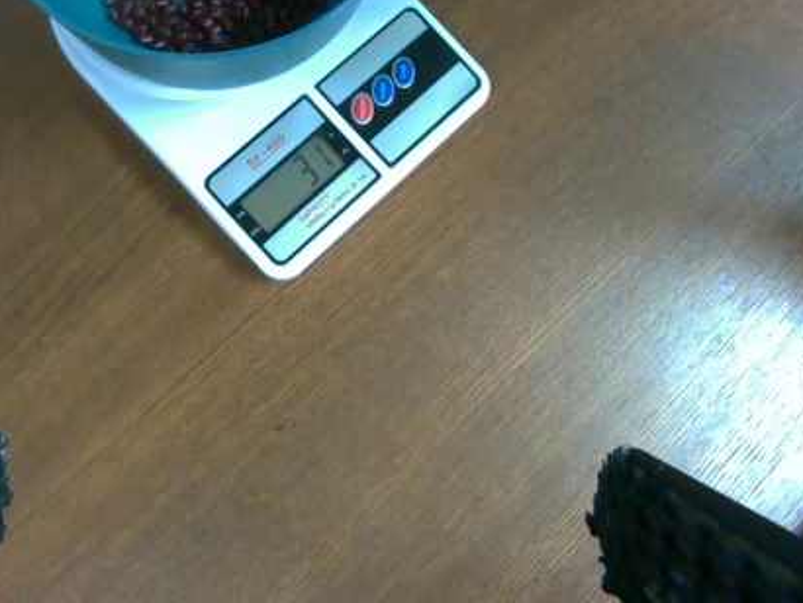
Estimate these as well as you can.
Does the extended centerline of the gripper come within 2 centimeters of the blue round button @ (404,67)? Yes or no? No.
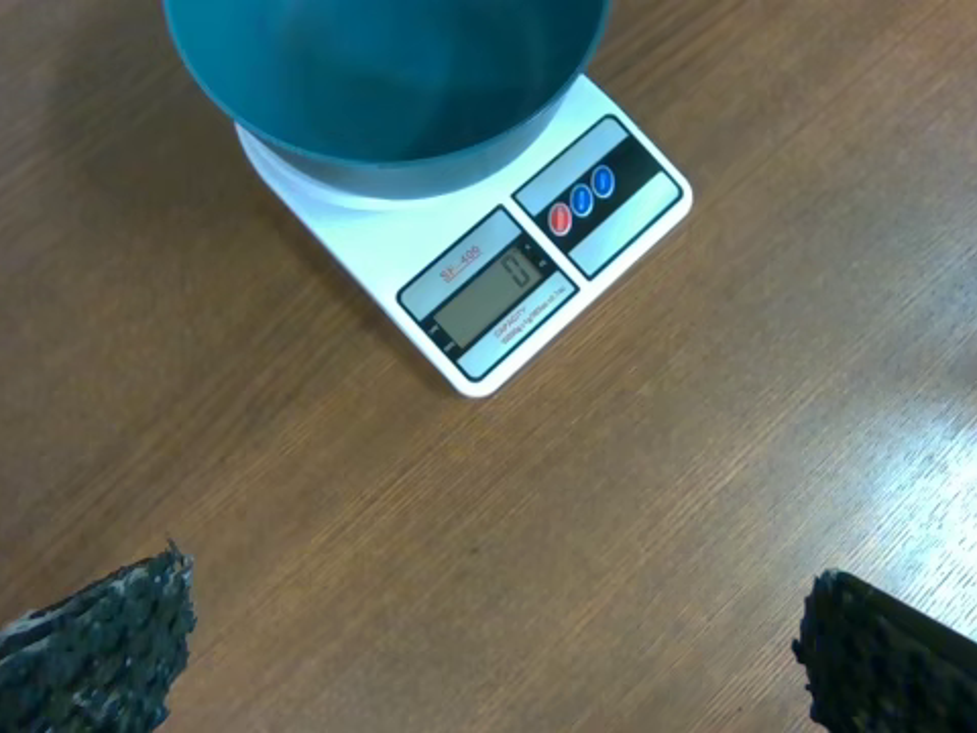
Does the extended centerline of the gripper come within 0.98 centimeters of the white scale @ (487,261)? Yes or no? No.
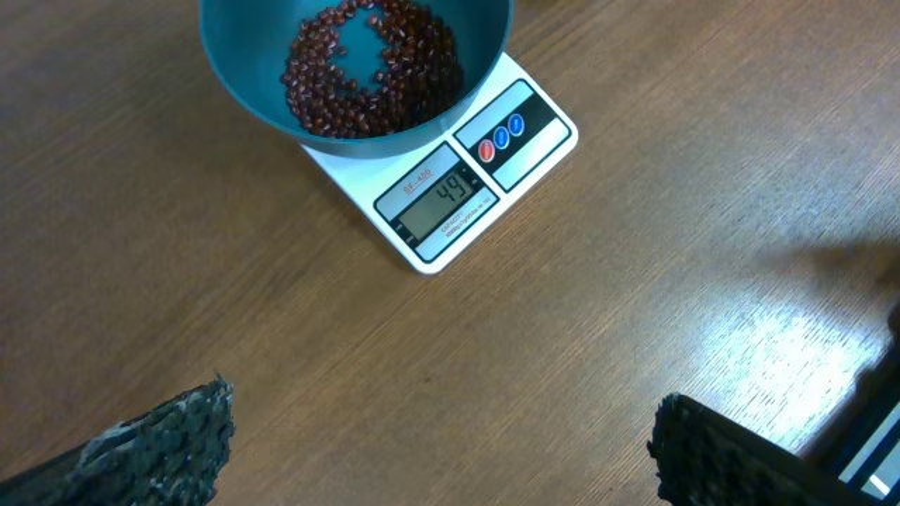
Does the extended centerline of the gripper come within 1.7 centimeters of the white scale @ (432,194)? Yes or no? No.
